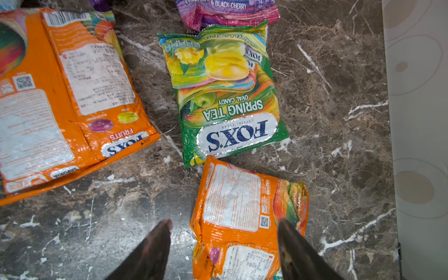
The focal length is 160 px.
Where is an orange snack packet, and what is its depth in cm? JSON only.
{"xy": [73, 119], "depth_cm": 13.9}
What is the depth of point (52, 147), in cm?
13.6
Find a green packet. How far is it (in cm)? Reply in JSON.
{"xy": [218, 64], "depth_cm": 17.5}
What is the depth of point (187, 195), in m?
0.192
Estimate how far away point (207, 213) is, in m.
0.163
